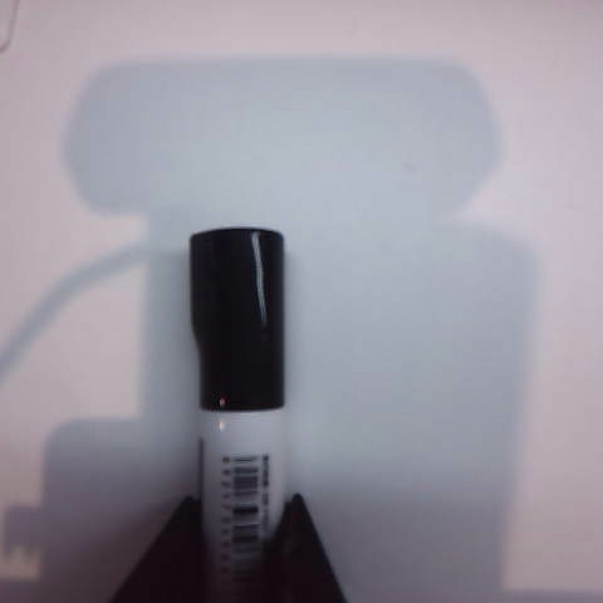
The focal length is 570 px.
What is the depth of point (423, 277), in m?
0.111
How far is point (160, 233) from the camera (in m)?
0.113
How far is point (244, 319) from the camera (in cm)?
9.4
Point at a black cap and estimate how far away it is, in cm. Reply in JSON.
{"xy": [236, 263], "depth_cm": 9.4}
